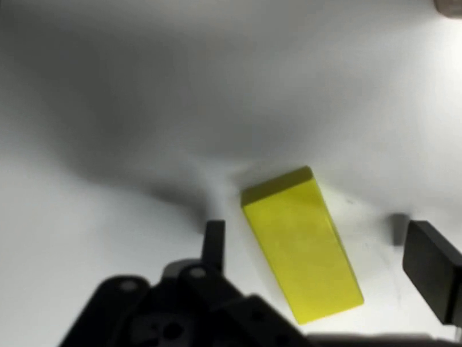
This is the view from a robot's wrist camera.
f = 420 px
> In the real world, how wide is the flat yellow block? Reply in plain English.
Around 29 millimetres across.
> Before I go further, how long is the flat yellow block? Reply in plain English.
close to 60 millimetres
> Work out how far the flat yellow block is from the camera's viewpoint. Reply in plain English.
It's roughly 159 millimetres from the lens.
